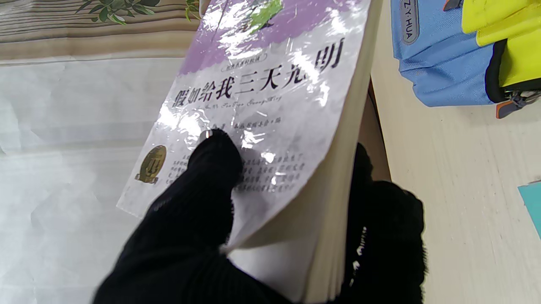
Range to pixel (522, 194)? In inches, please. 9.3 inches
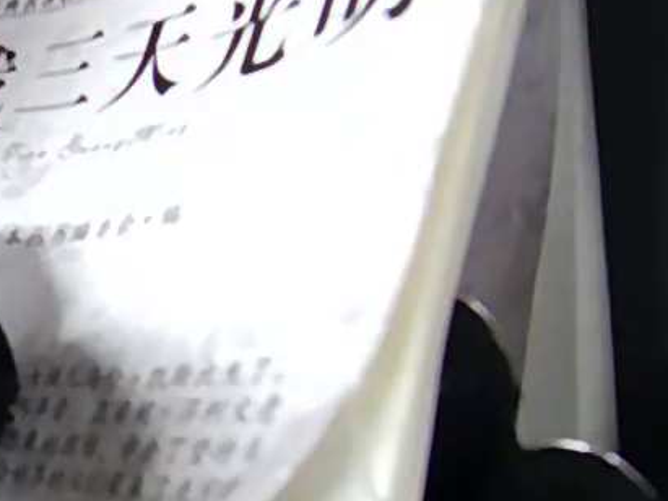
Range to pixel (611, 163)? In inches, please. 6.8 inches
